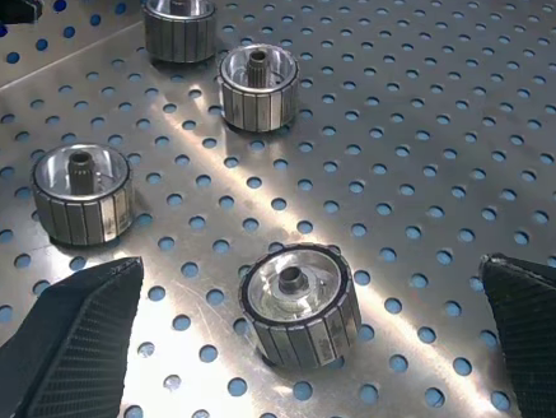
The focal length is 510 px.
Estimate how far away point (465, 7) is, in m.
0.315
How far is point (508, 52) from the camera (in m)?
0.288
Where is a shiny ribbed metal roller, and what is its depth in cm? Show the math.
Pixel: (297, 292)
Opposite edges: (278, 251), (331, 361)
Span in pixels = √((331 - 278)² + (361 - 251)²) = 122 px
Physical span ≈ 4.2 cm
Depth = focal length × physical span / span in pixels = 510 × 4.2 / 122 = 17.6 cm
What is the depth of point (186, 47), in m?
0.267
